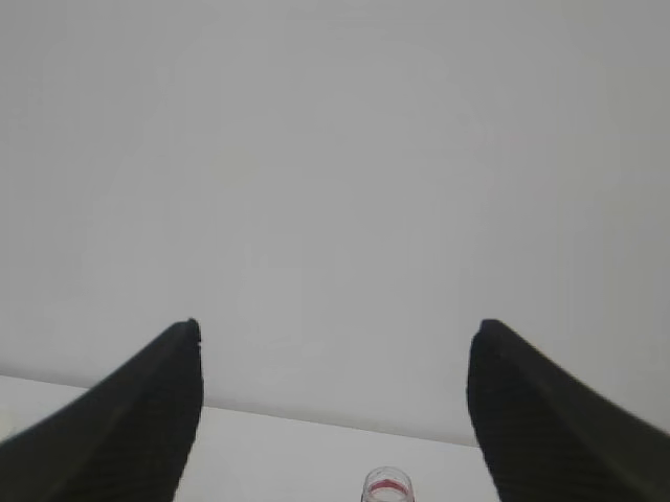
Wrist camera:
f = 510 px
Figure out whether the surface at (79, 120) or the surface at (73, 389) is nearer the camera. the surface at (79, 120)
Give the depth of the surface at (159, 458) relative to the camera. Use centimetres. roughly 9.5 cm
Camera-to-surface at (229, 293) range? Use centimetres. roughly 67.5 cm
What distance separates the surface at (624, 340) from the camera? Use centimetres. roughly 57.0 cm
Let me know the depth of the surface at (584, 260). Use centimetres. roughly 55.2 cm
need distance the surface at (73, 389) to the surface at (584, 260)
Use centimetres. roughly 70.1 cm
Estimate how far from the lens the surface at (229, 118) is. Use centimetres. roughly 59.8 cm
